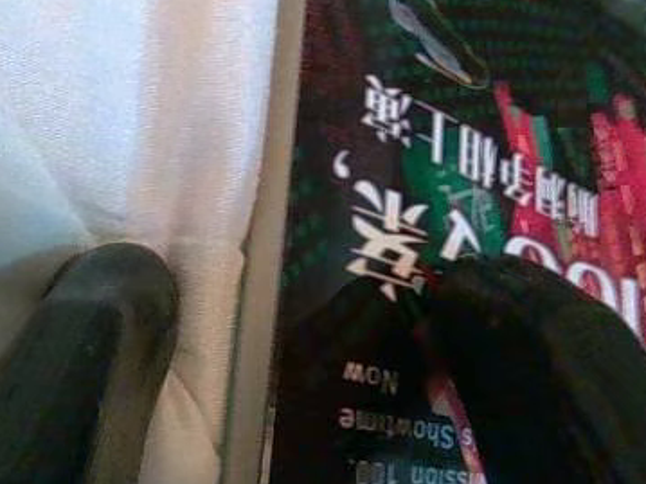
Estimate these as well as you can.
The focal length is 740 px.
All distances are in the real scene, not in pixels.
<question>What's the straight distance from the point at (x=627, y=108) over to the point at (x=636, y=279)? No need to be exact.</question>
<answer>Approximately 35 mm.</answer>
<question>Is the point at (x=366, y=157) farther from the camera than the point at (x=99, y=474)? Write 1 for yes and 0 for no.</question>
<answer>1</answer>
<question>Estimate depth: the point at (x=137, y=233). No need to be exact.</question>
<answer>It's 98 mm away.</answer>
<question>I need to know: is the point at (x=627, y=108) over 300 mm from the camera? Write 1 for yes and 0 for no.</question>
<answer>0</answer>
